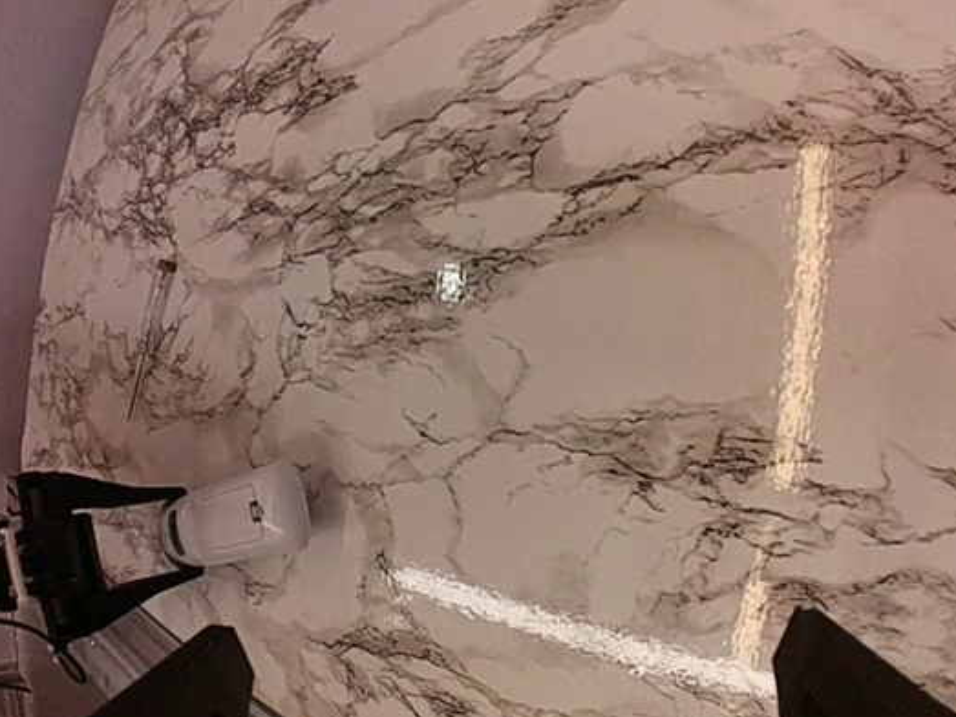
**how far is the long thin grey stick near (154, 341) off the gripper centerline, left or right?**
left 26.7 cm

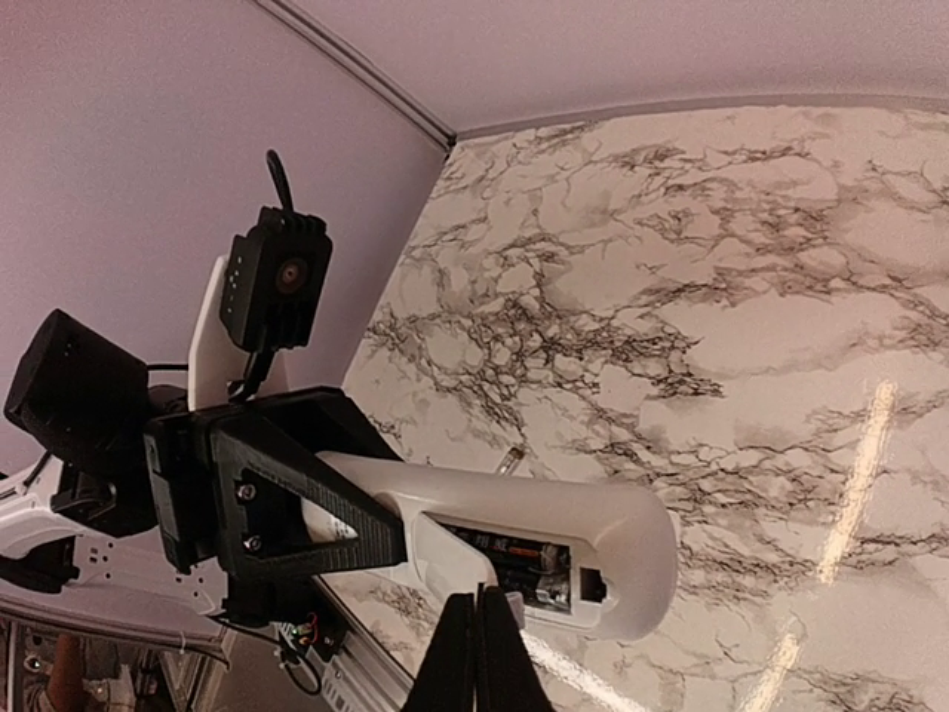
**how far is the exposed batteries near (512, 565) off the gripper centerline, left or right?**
right 1.1 cm

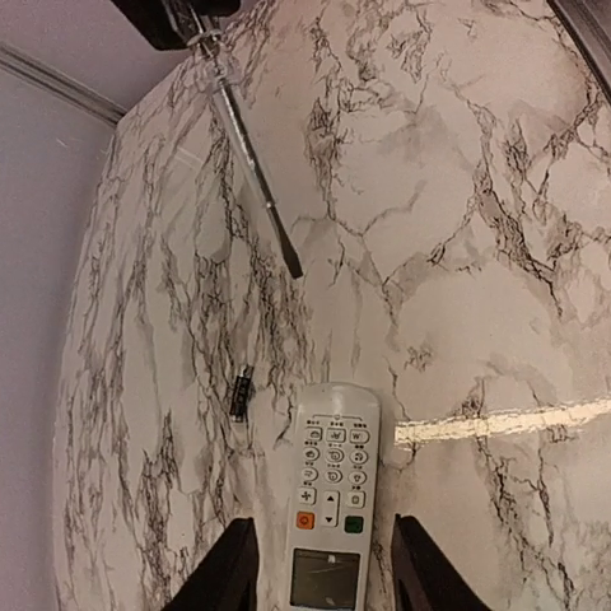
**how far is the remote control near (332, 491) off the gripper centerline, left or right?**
right 0.5 cm

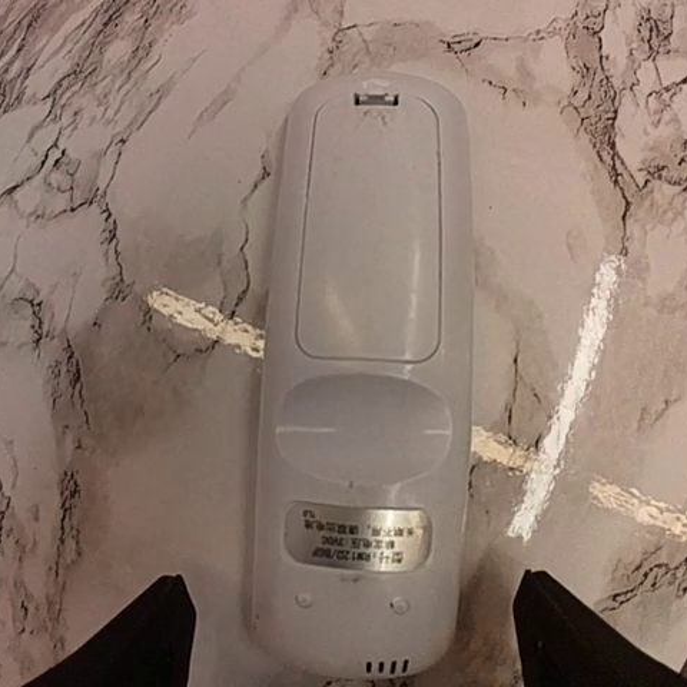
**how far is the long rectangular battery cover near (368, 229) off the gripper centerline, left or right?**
right 0.3 cm

